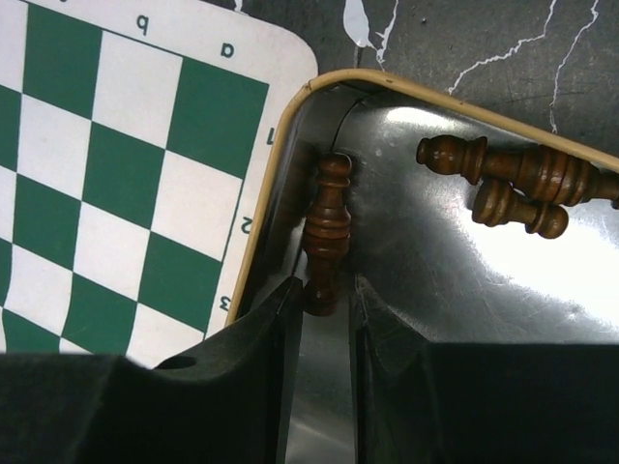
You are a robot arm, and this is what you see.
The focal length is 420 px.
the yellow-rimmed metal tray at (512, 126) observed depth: 8.1 cm
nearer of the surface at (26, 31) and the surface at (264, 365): the surface at (264, 365)
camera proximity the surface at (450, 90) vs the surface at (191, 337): the surface at (450, 90)
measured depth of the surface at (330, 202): 13.9 cm
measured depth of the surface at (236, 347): 8.4 cm
